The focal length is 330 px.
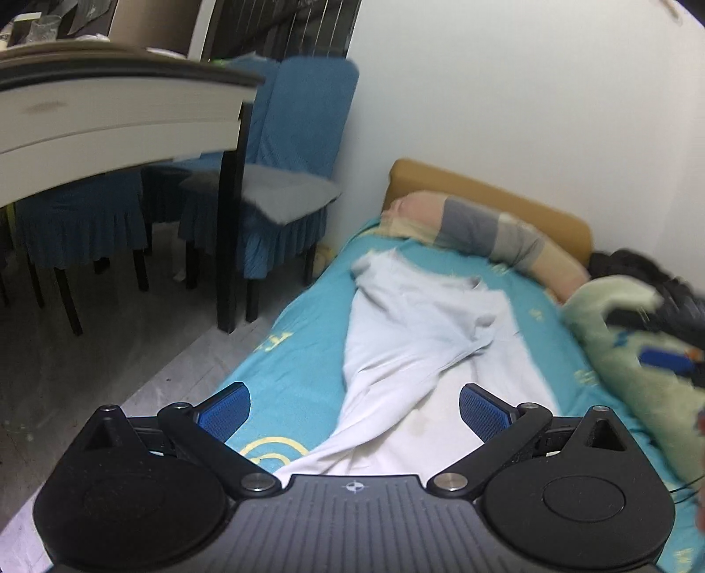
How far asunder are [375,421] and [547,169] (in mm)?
1223

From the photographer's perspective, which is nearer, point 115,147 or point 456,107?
point 115,147

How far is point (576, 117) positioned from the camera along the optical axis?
0.903m

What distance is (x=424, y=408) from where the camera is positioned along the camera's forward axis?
12.96 inches

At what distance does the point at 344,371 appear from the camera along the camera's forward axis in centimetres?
36.5

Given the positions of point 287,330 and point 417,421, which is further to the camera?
point 287,330

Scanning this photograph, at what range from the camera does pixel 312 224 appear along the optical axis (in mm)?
1126

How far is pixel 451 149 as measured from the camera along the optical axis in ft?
3.720

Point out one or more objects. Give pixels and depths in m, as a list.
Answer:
- white-topped table (110, 114): 0.338 m

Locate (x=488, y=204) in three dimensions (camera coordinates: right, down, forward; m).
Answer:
(0.469, -0.365, 1.060)

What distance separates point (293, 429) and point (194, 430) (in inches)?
9.60

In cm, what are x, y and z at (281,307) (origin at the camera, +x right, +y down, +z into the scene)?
(-26.9, 0.2, 117.5)

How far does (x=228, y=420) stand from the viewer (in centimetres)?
10.9

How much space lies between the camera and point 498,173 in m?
1.118

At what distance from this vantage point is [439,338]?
1.443 feet

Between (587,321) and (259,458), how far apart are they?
622 mm

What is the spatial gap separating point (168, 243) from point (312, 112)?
0.926 metres

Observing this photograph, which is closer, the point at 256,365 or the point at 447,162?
the point at 256,365
